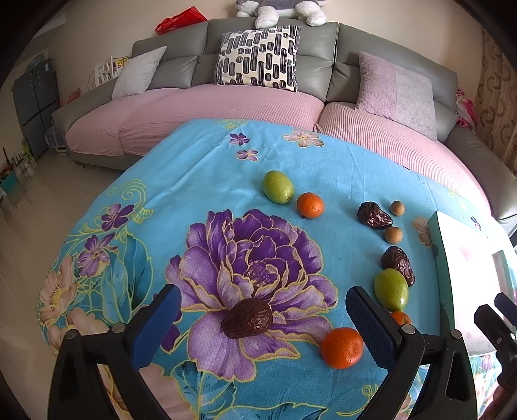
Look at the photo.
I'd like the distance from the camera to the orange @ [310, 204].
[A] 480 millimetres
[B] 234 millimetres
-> [B]
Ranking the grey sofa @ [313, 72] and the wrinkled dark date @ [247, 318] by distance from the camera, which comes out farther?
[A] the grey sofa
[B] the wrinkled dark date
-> [A]
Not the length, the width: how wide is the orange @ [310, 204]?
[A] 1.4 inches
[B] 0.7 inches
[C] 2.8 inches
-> [A]
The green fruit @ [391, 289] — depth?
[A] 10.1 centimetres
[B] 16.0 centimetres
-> [B]
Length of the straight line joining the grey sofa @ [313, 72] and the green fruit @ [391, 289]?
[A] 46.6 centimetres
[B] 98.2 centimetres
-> [B]
